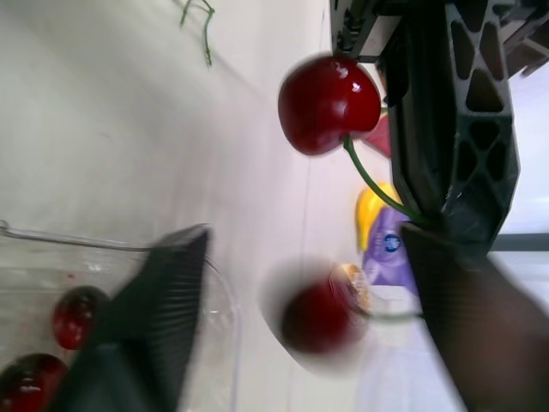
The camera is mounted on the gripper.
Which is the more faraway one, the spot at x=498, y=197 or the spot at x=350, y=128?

The spot at x=350, y=128.

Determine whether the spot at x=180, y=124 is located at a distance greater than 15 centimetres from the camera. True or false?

True.

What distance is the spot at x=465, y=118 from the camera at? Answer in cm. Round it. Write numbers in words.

Eight centimetres.

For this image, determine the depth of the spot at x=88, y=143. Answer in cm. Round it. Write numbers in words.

Nineteen centimetres.

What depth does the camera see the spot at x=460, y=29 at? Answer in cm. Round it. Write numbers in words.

Nine centimetres.

